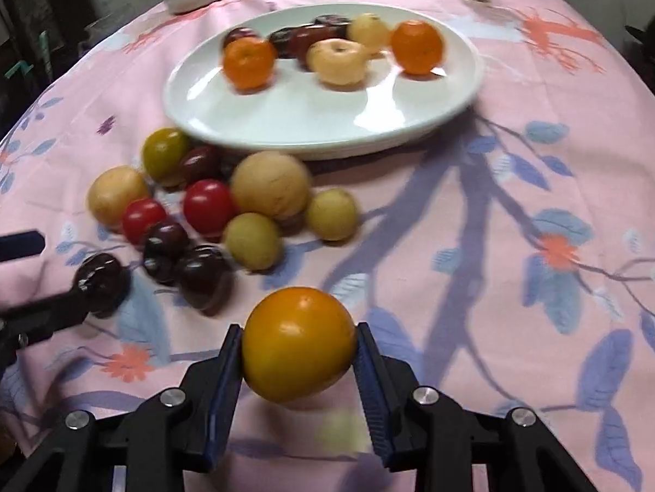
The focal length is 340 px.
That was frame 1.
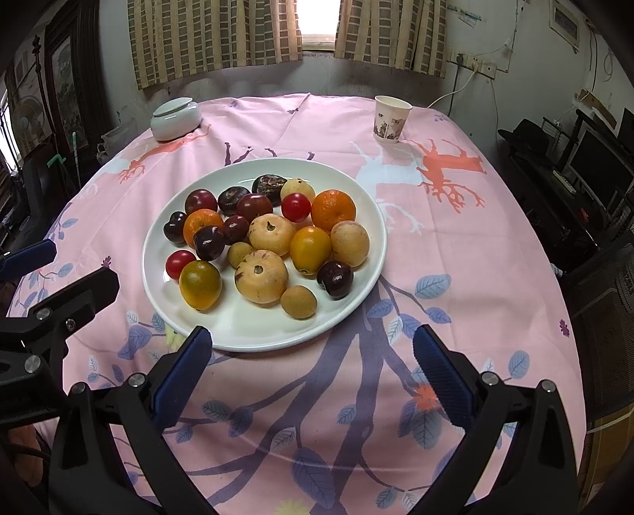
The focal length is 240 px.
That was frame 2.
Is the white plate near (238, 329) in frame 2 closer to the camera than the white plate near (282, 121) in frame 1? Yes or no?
yes
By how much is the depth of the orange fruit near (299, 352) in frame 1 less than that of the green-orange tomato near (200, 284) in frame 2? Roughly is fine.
90 millimetres
